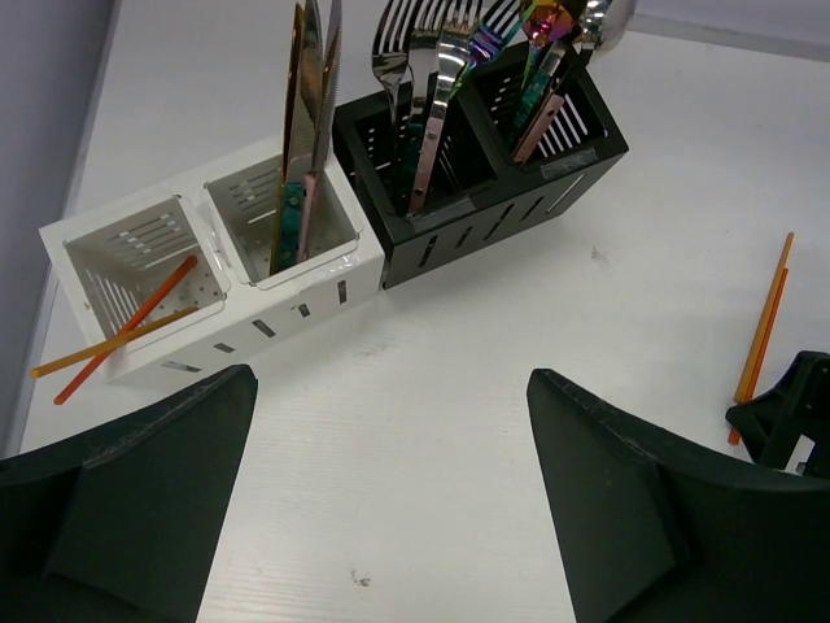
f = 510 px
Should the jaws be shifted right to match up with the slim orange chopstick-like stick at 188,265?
no
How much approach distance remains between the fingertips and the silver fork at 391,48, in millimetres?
251 mm
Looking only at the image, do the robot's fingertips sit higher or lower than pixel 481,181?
lower
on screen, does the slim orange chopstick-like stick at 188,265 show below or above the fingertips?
above
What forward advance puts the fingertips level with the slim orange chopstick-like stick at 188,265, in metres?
0.203 m
